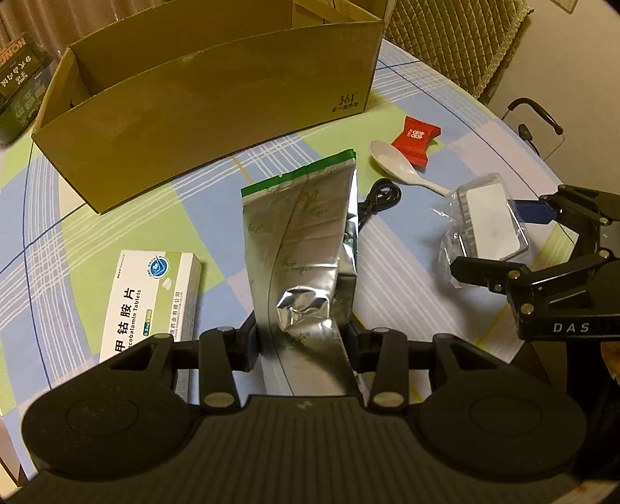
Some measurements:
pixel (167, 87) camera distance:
178 mm
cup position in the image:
no cup visible
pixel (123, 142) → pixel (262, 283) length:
180 mm
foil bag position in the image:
(306, 248)
